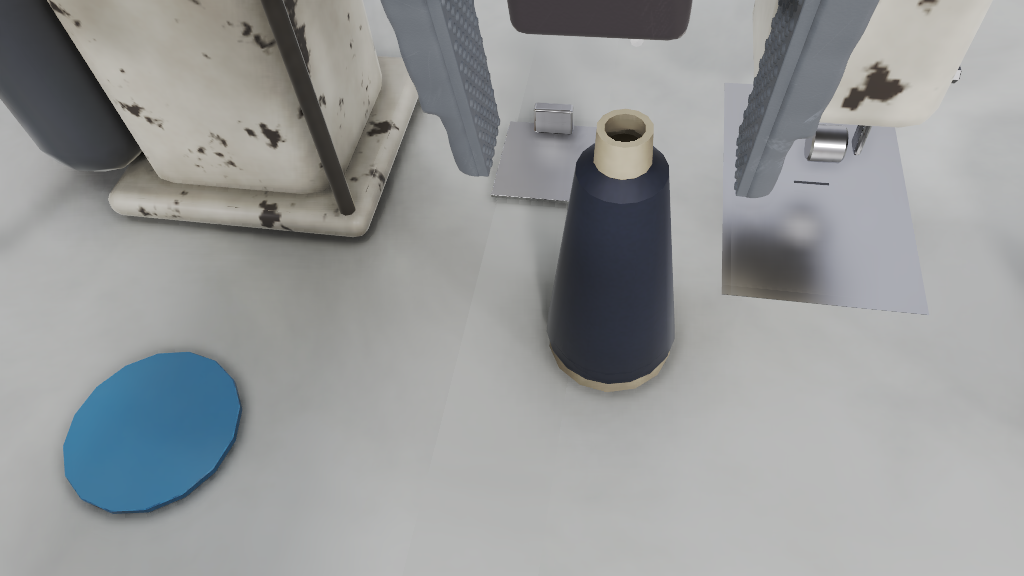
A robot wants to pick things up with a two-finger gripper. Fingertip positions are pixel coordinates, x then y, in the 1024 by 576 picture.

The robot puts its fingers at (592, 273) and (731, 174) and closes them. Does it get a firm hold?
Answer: No

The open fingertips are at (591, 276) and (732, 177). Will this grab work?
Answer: No

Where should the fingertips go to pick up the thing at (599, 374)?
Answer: [[541, 210], [700, 199]]

